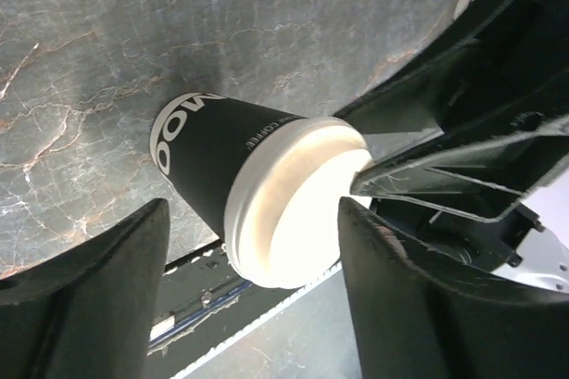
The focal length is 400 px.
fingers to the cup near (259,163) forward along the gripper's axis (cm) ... 2.6
